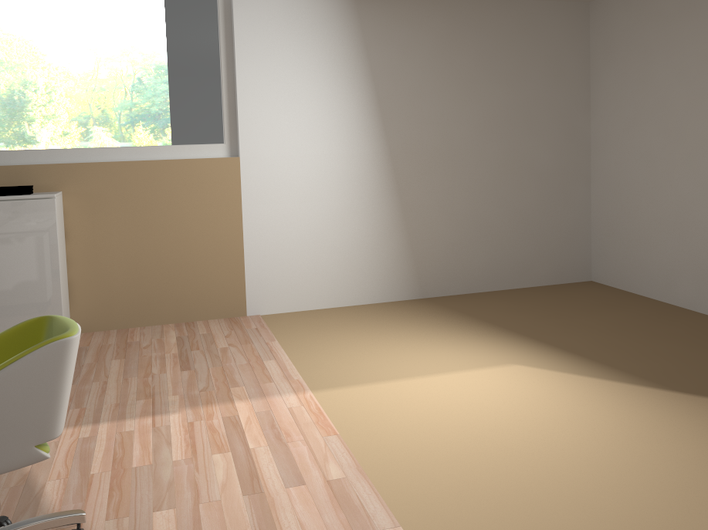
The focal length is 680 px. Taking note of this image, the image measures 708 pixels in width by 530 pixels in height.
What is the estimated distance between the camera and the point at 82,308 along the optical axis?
527 centimetres

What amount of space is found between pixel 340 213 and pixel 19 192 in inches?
95.8

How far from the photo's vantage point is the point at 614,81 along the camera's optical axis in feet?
19.3

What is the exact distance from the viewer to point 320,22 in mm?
5417

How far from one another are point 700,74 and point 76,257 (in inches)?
193

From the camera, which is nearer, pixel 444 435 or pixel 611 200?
pixel 444 435

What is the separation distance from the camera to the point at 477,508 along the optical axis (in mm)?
2655

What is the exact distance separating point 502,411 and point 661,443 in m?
0.75

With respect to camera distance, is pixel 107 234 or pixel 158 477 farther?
pixel 107 234

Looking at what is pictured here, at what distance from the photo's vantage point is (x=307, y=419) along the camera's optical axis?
3530mm

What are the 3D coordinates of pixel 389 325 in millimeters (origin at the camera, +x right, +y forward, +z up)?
(269, 5223, -456)

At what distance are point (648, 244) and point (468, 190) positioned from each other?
1.58m

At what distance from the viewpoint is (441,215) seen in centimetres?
600

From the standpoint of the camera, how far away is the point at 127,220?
17.2ft

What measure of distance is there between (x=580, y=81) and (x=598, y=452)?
4.15 meters

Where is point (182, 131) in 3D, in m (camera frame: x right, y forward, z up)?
(-1.37, 5.36, 1.07)

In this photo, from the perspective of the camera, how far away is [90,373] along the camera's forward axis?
437cm

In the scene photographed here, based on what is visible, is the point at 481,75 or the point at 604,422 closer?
the point at 604,422

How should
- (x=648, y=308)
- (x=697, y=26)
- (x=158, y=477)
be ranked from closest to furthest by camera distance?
(x=158, y=477) → (x=697, y=26) → (x=648, y=308)

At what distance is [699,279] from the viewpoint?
207 inches

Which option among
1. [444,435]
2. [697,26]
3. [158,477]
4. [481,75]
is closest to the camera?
[158,477]

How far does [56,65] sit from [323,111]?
2077 millimetres

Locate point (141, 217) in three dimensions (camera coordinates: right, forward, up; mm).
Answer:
(-1650, 5283, 368)
